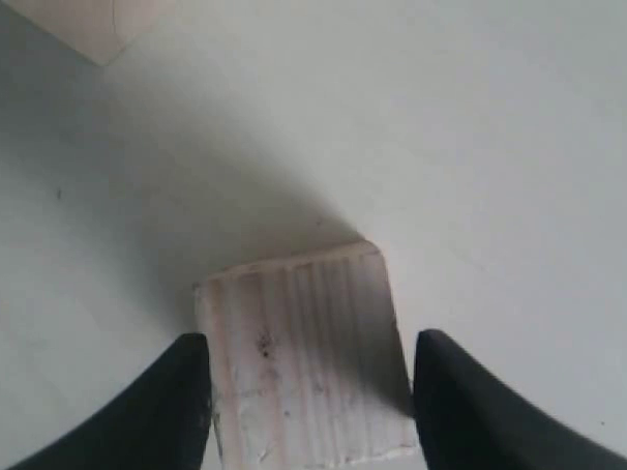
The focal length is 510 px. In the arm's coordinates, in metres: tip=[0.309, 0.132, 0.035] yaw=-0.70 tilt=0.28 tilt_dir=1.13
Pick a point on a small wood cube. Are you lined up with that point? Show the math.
Small wood cube: at (301, 363)
Where the gripper would land: (313, 362)
Gap right in the image ≈ -0.004 m
Gap up in the image ≈ 0.000 m
Image right, in the arm's axes = (cos(yaw), sin(yaw)) = (cos(-0.70), sin(-0.70)) = (0.765, -0.644)
Image up, in the arm's axes = (-sin(yaw), cos(yaw)) = (0.644, 0.765)
Move = gap right × image right + gap up × image up = -0.004 × (0.765, -0.644) + 0.000 × (0.644, 0.765) = (-0.003, 0.003) m
Goal = tip + move = (0.309, 0.132) + (-0.003, 0.003) = (0.306, 0.135) m
Distance to move = √((-0.003)² + 0.003²) = 0.004 m
Lined up (within 0.02 m)? 0.004 < 0.02, so yes
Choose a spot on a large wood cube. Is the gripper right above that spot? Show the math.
Large wood cube: at (91, 21)
Where the gripper would land: (313, 362)
Gap right in the image ≈ -0.070 m
Gap up in the image ≈ 0.090 m
Image right, in the arm's axes = (cos(yaw), sin(yaw)) = (cos(-0.70), sin(-0.70)) = (0.765, -0.644)
Image up, in the arm's axes = (-sin(yaw), cos(yaw)) = (0.644, 0.765)
Move = gap right × image right + gap up × image up = -0.070 × (0.765, -0.644) + 0.090 × (0.644, 0.765) = (0.004, 0.114) m
Goal = tip + move = (0.309, 0.132) + (0.004, 0.114) = (0.313, 0.246) m
Distance to move = √(0.004² + 0.114²) = 0.114 m
Lined up (within 0.02 m)? 0.114 ≥ 0.02, so no
